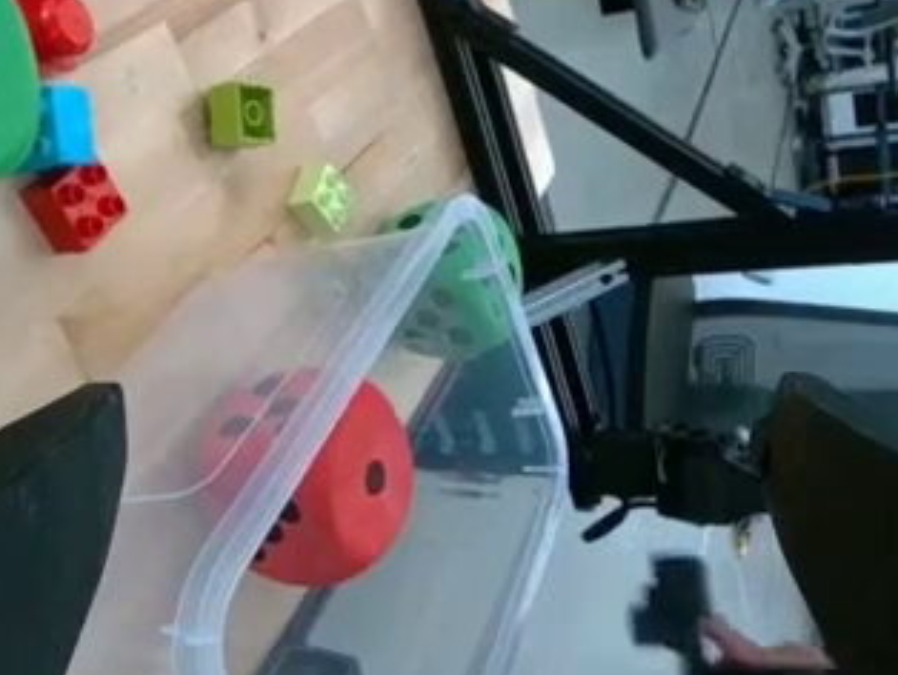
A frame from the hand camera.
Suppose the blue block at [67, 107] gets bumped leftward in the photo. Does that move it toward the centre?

no

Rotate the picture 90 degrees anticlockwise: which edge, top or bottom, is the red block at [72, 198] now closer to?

bottom

